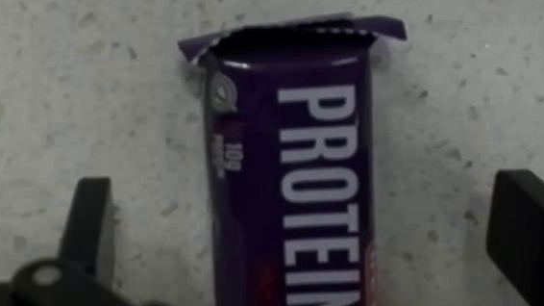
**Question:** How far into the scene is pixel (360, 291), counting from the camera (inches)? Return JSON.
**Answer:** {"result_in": 6.6}

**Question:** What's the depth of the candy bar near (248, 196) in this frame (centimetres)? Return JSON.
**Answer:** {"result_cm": 16.1}

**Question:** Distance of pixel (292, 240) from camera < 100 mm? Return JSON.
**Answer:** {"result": false}

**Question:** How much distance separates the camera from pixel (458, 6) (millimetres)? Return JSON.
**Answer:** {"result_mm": 175}

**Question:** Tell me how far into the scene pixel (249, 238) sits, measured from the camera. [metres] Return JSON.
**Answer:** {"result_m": 0.163}

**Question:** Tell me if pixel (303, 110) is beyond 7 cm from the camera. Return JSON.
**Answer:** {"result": true}

